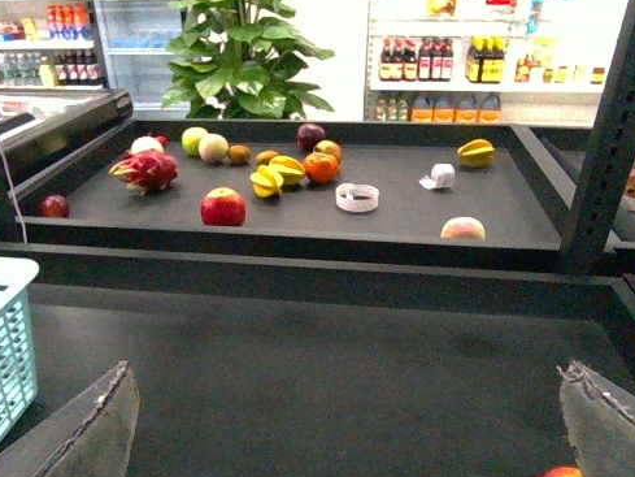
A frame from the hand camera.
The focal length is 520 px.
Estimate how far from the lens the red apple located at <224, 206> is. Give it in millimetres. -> Maybe 1041 mm.
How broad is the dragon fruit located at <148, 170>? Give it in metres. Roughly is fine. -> 0.09 m wide.
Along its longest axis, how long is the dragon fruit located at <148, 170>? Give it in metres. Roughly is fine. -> Around 0.14 m long.
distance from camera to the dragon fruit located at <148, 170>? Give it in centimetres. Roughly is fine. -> It's 120 cm away.
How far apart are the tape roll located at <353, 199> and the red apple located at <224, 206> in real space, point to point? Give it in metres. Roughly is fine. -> Around 0.30 m, point to point.
